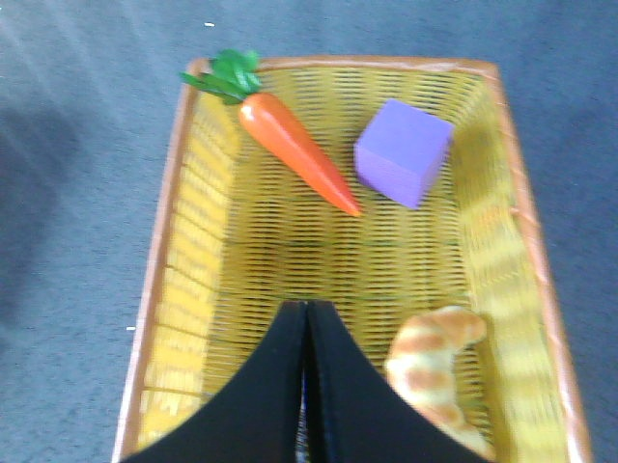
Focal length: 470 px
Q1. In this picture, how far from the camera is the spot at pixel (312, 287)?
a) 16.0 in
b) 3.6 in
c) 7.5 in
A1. a

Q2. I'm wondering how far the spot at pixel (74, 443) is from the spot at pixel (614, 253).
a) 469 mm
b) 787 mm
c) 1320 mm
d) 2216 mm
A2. a

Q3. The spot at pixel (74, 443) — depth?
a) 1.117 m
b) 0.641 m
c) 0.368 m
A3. c

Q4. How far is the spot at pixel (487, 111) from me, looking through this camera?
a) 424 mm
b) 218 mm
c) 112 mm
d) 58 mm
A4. a

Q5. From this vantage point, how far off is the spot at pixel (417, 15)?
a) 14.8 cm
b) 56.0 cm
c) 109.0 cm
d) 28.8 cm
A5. b

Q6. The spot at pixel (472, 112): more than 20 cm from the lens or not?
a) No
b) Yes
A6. b

